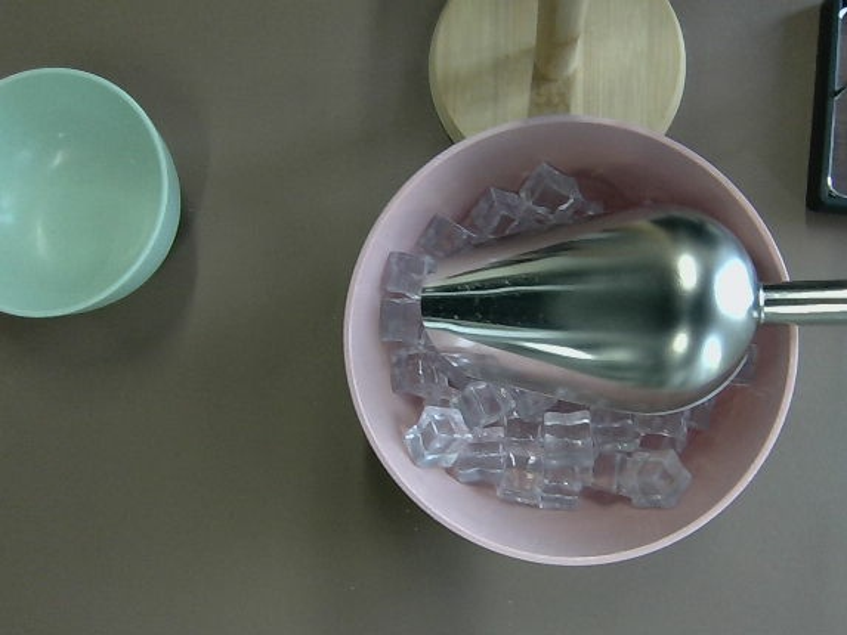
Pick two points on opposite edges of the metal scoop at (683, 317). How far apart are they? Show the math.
True span ≈ 8.4 cm
Edge pixels: (683, 211), (683, 406)
Span in the image = 406 - 211 = 195 px
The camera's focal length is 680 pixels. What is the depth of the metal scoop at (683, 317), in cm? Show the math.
Depth = focal length · true span / span in the image = 680 · 8.4 / 195 = 29.3 cm
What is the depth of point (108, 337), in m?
0.409
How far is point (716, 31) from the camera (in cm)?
40.7
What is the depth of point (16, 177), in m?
0.396
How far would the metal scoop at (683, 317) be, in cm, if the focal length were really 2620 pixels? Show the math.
Depth = focal length · true span / span in the image = 2620 · 8.4 / 195 = 112.9 cm
